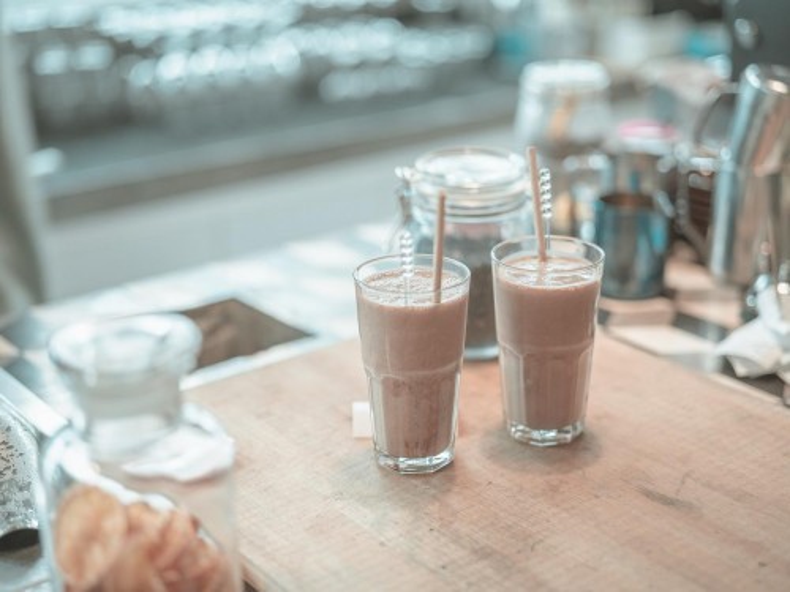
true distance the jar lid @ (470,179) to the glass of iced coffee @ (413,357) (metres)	0.231
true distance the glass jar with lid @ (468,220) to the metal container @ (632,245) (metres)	0.186
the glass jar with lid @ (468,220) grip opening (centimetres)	10.7
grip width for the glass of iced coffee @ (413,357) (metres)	0.072
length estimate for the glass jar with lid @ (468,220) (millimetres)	176
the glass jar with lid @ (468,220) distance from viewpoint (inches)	57.1
